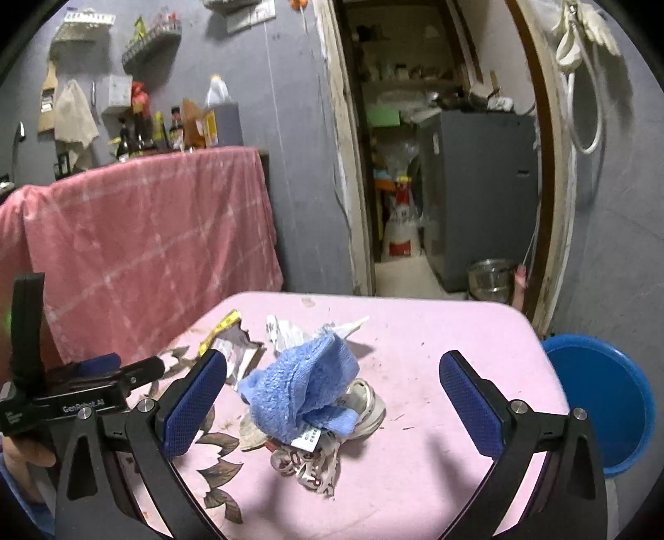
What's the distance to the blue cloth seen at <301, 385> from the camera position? 11.4 cm
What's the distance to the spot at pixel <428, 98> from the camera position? 145.1 cm
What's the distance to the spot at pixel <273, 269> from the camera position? 68.5 cm
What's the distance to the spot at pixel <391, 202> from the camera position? 153.8 cm
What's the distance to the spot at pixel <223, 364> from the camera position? 9.9 cm
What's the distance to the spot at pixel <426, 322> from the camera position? 28.3 cm
